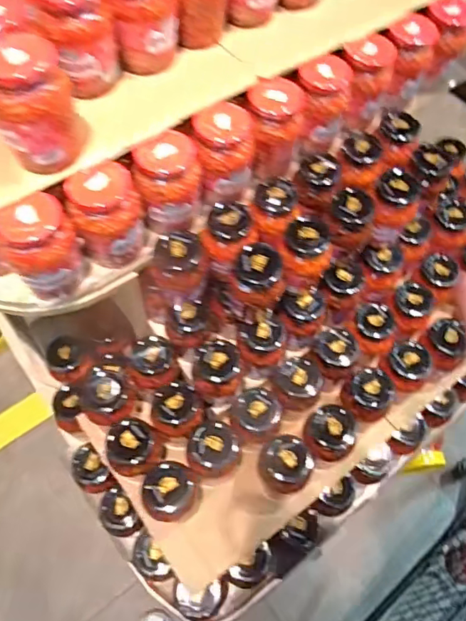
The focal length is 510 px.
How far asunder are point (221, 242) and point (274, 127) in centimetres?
16.2

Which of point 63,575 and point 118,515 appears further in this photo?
point 63,575

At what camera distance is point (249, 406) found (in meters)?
0.662

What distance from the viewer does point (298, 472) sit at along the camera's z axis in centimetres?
62.0

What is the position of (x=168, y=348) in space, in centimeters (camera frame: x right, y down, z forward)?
(-8.9, 5.2, 69.9)

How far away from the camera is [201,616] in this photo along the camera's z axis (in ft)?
2.139

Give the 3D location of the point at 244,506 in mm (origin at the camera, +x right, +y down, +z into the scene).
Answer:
(16, 265, 694)

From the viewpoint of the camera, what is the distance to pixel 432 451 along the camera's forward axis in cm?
93.0

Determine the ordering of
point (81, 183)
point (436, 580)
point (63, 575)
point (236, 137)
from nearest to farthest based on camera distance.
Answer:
point (81, 183) → point (236, 137) → point (436, 580) → point (63, 575)

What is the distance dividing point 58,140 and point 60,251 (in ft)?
0.379

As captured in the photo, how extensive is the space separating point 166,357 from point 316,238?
258mm

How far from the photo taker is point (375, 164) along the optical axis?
0.707 m

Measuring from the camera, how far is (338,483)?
2.367ft

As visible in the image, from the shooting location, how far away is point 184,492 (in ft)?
2.011

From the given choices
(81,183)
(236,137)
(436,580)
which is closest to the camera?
(81,183)

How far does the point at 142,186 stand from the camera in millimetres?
584

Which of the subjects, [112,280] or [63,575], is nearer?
[112,280]

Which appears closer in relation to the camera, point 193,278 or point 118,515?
point 193,278

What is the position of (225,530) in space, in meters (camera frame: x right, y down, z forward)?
(-0.010, 0.293, 0.684)

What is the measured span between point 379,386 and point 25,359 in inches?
23.19

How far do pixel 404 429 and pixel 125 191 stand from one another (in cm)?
54.2

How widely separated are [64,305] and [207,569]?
0.386m

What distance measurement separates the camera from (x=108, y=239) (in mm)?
575
